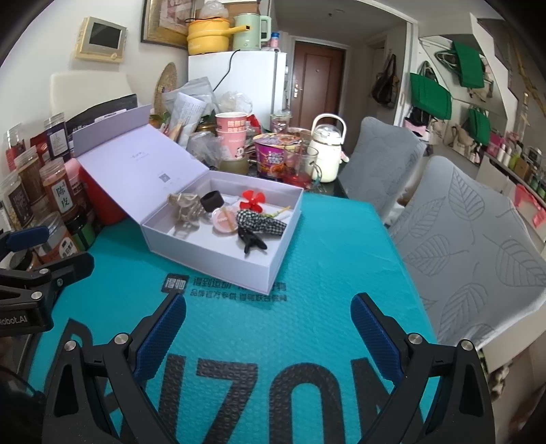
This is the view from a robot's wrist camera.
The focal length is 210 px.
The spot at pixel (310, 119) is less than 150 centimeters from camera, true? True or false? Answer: false
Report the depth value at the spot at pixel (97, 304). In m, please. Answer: about 0.233 meters
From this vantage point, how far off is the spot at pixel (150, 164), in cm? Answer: about 36.4 centimeters
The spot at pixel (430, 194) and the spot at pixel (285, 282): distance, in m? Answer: about 0.419 meters
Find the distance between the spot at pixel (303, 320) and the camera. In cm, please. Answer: about 25.7 centimeters
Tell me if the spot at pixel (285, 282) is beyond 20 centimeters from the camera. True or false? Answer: true
